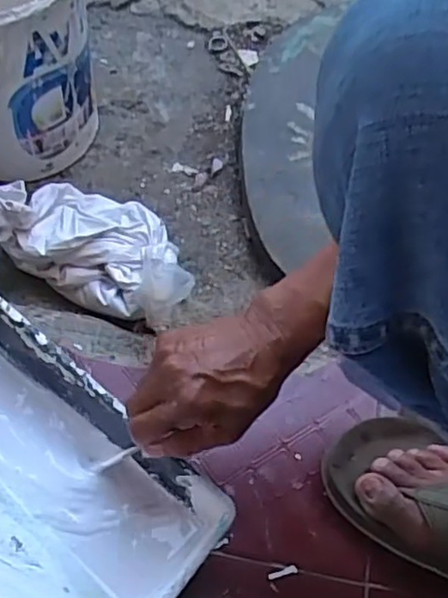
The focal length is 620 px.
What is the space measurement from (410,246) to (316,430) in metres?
0.34

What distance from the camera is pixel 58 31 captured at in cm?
61.6

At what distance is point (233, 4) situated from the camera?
885mm

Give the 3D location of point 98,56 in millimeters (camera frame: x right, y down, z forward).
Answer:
(-161, -291, 833)

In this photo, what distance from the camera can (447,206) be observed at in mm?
213

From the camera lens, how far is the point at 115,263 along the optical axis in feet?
1.97

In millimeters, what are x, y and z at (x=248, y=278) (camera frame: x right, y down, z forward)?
(22, -16, 676)

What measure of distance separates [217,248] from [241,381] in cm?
32.9

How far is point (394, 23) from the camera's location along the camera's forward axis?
21.3 centimetres

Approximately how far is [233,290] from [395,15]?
1.498 feet

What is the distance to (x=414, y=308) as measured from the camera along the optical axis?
0.24m

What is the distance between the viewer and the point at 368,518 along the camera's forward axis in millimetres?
487

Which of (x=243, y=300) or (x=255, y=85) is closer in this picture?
(x=243, y=300)

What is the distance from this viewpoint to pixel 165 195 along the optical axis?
72.4cm

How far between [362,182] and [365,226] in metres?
0.01

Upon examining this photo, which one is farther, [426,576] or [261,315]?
[426,576]

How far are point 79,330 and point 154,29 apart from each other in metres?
0.46

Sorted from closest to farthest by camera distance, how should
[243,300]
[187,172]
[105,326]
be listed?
[105,326], [243,300], [187,172]

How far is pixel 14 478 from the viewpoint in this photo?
451 millimetres

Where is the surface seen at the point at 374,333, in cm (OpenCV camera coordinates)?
(5.3, 1.5, 24.1)

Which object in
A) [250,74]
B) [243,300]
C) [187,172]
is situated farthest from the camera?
[250,74]

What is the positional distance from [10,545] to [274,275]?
39.0 centimetres

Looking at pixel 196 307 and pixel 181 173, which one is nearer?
pixel 196 307
